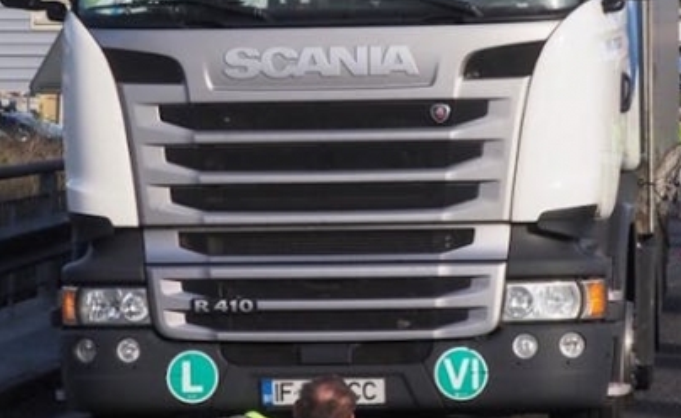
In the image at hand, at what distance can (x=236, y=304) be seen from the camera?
9.71 meters

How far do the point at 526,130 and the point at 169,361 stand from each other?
5.99 feet

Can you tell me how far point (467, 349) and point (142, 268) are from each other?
144 cm

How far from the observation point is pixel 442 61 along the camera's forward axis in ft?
31.0

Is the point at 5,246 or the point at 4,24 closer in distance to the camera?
the point at 5,246

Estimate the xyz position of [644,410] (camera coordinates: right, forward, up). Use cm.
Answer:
(164, 1223, -108)

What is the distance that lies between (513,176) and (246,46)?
1.25 metres

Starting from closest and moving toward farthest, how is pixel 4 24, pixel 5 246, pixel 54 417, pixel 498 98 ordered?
pixel 498 98, pixel 54 417, pixel 5 246, pixel 4 24

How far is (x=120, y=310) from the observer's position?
982 centimetres

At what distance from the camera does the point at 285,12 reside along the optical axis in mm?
9581

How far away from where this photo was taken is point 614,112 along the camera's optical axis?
33.0 ft

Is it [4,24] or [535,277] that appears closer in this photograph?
[535,277]

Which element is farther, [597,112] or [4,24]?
[4,24]

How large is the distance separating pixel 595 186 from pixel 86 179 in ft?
7.22

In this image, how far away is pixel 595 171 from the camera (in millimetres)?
9736

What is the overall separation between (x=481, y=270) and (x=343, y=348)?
679mm

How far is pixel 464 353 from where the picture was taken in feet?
31.7

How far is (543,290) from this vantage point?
9.64 meters

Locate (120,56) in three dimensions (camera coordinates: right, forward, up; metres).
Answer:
(-0.94, 9.71, 0.65)

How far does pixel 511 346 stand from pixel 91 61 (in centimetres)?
218

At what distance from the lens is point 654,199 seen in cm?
1297

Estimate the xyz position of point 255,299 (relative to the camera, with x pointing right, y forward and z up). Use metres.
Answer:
(-0.36, 9.69, -0.38)

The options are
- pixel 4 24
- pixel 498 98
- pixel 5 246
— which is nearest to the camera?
pixel 498 98
